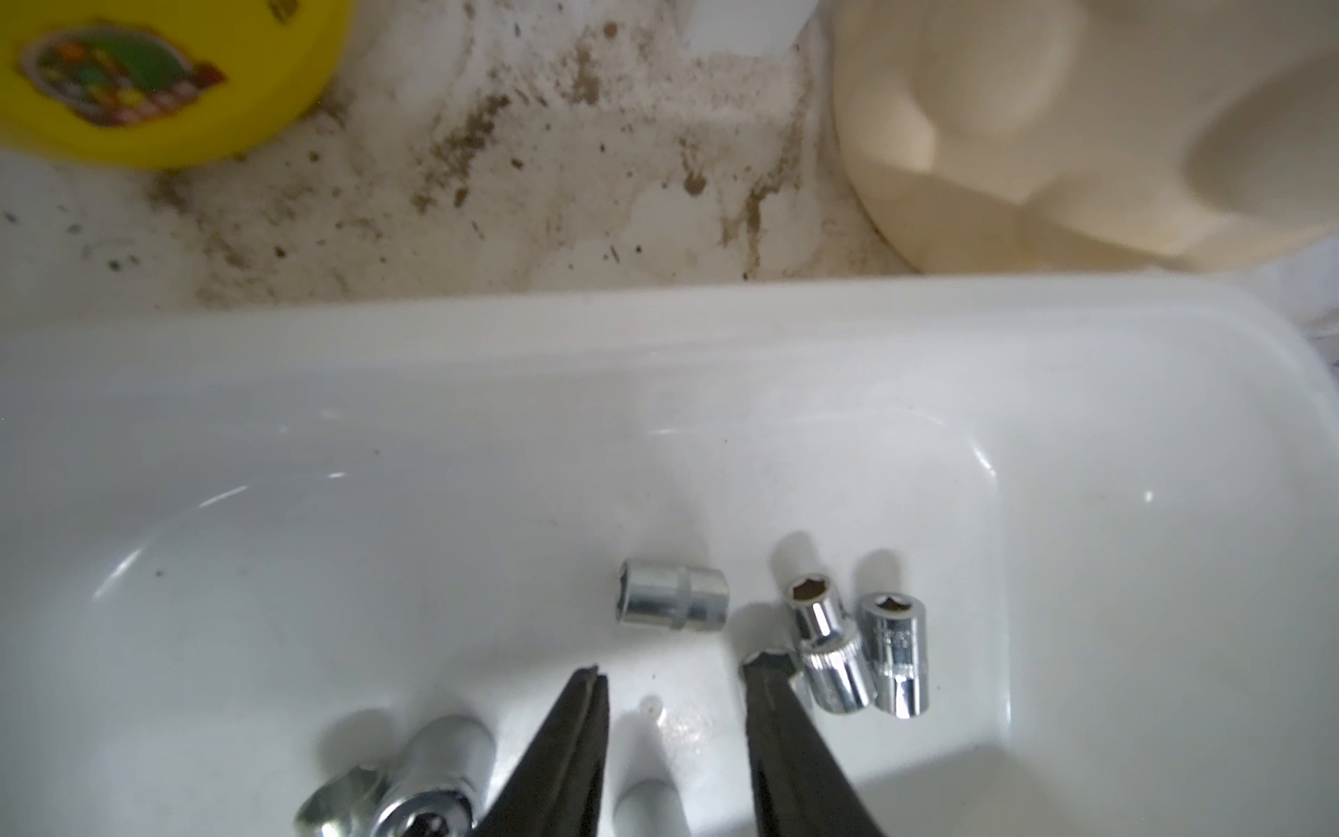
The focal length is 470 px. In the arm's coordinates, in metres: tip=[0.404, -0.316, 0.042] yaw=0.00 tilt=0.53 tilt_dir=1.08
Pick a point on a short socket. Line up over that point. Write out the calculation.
Short socket: pixel (671, 594)
Spot straight below the gripper: (651, 643)
Offset right in the picture: about 0.005 m
Offset up in the picture: about 0.012 m
Picture right, in the arm's axes = (cos(yaw), sin(yaw)) = (cos(0.00), sin(0.00)) = (1.000, 0.000)
Picture up, in the arm's axes = (-sin(yaw), cos(yaw)) = (0.000, 1.000)
Move = offset right * picture right + offset up * picture up = 0.005 * (1.000, 0.000) + 0.012 * (0.000, 1.000) = (0.005, 0.012) m
New position = tip + move = (0.404, -0.316) + (0.005, 0.012) = (0.409, -0.304) m
Length of the move = sqrt(0.005^2 + 0.012^2) = 0.013 m
Lined up before moving (within 0.02 m)? 0.013 < 0.02, so yes
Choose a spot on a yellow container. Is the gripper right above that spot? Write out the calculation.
Yellow container: pixel (144, 78)
Spot straight below the gripper: (651, 643)
Offset right in the picture: about -0.073 m
Offset up in the picture: about 0.091 m
Picture right, in the arm's axes = (cos(yaw), sin(yaw)) = (cos(0.00), sin(0.00)) = (1.000, 0.000)
Picture up, in the arm's axes = (-sin(yaw), cos(yaw)) = (0.000, 1.000)
Move = offset right * picture right + offset up * picture up = -0.073 * (1.000, 0.000) + 0.091 * (0.000, 1.000) = (-0.073, 0.091) m
New position = tip + move = (0.404, -0.316) + (-0.073, 0.091) = (0.331, -0.225) m
Length of the move = sqrt((-0.073)^2 + 0.091^2) = 0.117 m
Lined up (within 0.02 m)? 0.117 >= 0.02, so no
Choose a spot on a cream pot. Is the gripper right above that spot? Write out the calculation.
Cream pot: pixel (1016, 144)
Spot straight below the gripper: (651, 643)
Offset right in the picture: about 0.047 m
Offset up in the picture: about 0.092 m
Picture right, in the arm's axes = (cos(yaw), sin(yaw)) = (cos(0.00), sin(0.00)) = (1.000, 0.000)
Picture up, in the arm's axes = (-sin(yaw), cos(yaw)) = (0.000, 1.000)
Move = offset right * picture right + offset up * picture up = 0.047 * (1.000, 0.000) + 0.092 * (0.000, 1.000) = (0.047, 0.092) m
New position = tip + move = (0.404, -0.316) + (0.047, 0.092) = (0.451, -0.224) m
Length of the move = sqrt(0.047^2 + 0.092^2) = 0.103 m
Lined up (within 0.02 m)? 0.103 >= 0.02, so no
